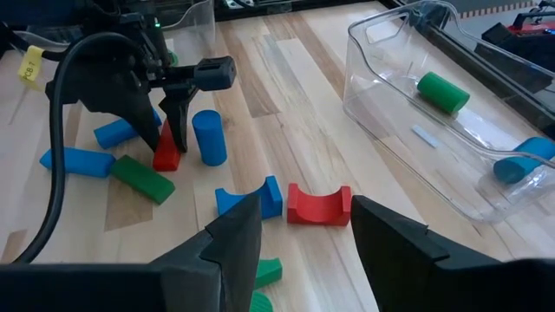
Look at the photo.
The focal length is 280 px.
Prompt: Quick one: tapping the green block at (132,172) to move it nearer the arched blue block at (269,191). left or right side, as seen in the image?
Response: left

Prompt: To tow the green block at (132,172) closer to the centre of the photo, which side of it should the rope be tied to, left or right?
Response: right

